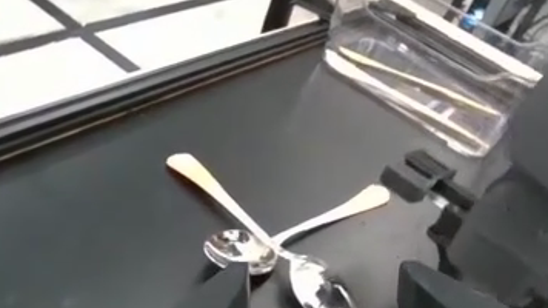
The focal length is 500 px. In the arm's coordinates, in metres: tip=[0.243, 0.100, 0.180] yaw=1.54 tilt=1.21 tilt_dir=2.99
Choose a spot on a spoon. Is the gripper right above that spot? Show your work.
Spoon: pixel (322, 294)
Going straight down, the gripper lands: below the image
Error right in the image ~ 0.073 m
Error up in the image ~ 0.141 m
Image right, in the arm's axes = (cos(yaw), sin(yaw)) = (cos(1.54), sin(1.54)) = (0.031, 1.000)
Image up, in the arm's axes = (-sin(yaw), cos(yaw)) = (-1.000, 0.031)
Move = error right * image right + error up * image up = 0.073 * (0.031, 1.000) + 0.141 * (-1.000, 0.031) = (-0.139, 0.077) m
Goal = tip + move = (0.243, 0.100) + (-0.139, 0.077) = (0.104, 0.177) m
Distance to move = sqrt((-0.139)**2 + 0.077**2) = 0.159 m
Lined up (within 0.02 m)? 0.159 >= 0.02, so no
